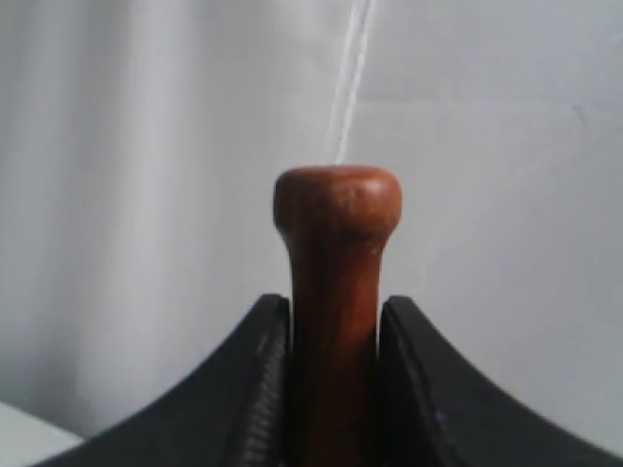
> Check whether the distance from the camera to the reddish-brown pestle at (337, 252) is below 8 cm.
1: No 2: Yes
1
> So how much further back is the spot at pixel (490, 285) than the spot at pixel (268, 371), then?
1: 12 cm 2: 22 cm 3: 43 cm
3
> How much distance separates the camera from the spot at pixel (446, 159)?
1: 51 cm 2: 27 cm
1
